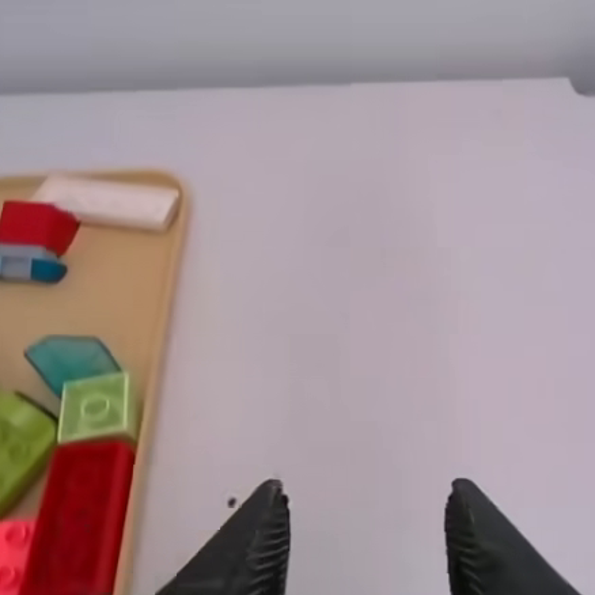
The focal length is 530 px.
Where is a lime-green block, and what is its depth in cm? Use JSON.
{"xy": [97, 409], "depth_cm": 25.6}
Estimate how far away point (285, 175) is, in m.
0.393
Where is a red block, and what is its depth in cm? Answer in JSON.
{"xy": [80, 520], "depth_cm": 22.6}
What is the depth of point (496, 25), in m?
0.459
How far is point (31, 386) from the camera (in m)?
0.288
